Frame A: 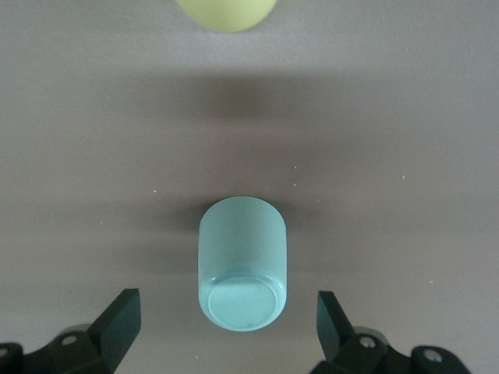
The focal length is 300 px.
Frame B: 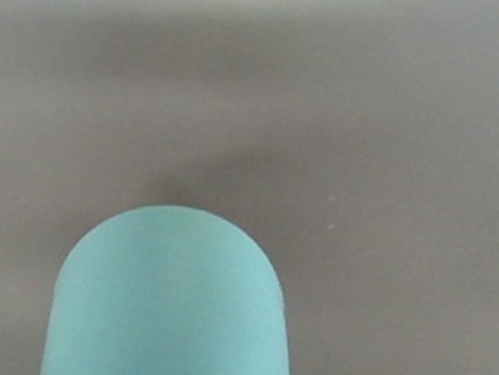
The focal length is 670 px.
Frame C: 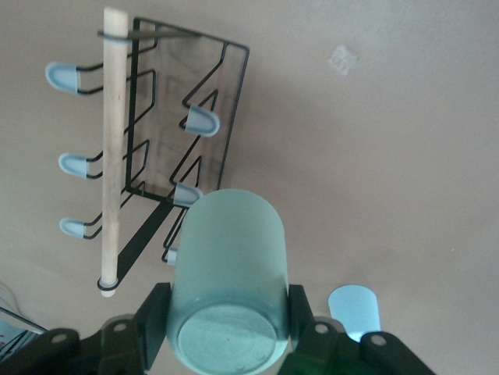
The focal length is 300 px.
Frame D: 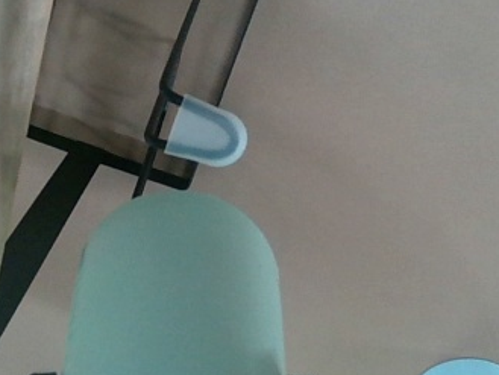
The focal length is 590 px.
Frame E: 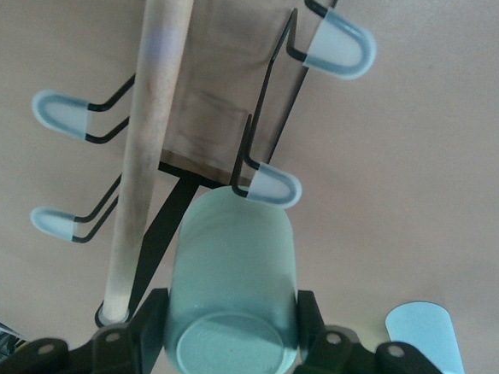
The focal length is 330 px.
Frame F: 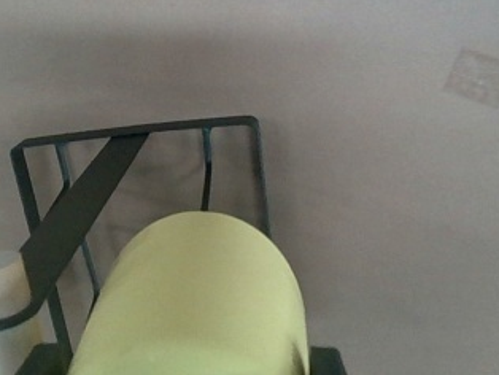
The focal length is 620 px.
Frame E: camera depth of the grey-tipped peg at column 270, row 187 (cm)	15.7
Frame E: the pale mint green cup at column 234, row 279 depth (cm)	13.5
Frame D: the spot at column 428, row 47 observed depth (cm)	32.1
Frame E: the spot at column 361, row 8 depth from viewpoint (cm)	24.0
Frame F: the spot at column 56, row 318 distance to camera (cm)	36.9
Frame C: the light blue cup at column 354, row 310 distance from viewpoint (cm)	43.8
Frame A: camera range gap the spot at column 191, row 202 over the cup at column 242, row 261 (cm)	6.8
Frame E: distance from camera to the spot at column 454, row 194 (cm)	30.8
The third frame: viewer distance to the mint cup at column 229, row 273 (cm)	13.4
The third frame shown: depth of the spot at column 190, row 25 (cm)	33.4
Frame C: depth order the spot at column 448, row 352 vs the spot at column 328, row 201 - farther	spot at column 448, row 352
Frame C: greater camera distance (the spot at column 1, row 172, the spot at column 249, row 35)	spot at column 1, row 172
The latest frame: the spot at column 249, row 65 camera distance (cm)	30.9
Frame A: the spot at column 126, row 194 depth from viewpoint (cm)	25.1
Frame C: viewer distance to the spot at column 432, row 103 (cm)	33.7
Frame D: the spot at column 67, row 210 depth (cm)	29.6
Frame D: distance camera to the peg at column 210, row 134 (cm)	18.8
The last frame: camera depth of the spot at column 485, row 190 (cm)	32.8
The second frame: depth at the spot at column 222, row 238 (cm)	19.1
